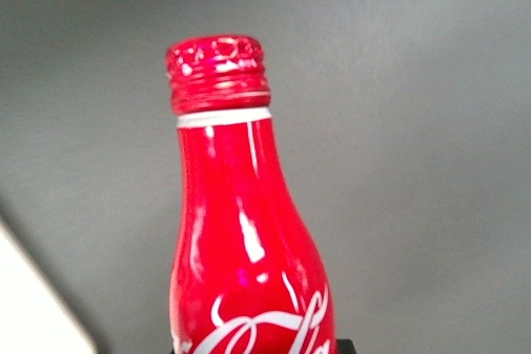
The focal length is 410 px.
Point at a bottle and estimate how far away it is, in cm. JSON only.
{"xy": [252, 326], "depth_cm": 10.1}
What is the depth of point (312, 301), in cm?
10.7
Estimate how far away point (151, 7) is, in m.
0.29
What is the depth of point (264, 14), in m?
0.30
